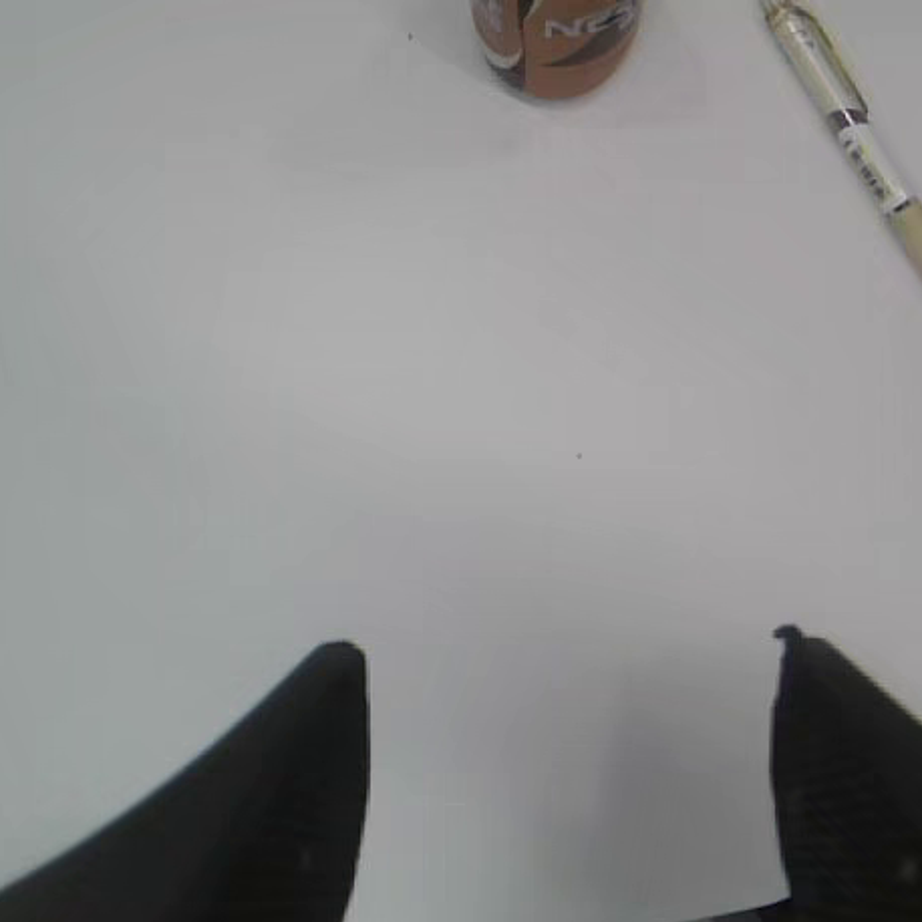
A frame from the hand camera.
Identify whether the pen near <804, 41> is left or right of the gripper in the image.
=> Right
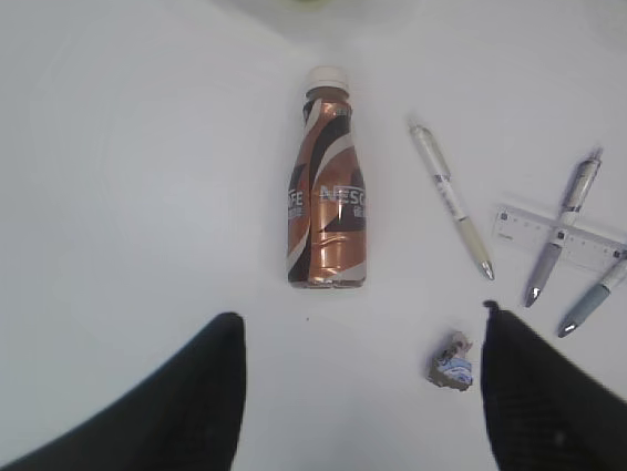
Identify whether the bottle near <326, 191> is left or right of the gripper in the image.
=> Left
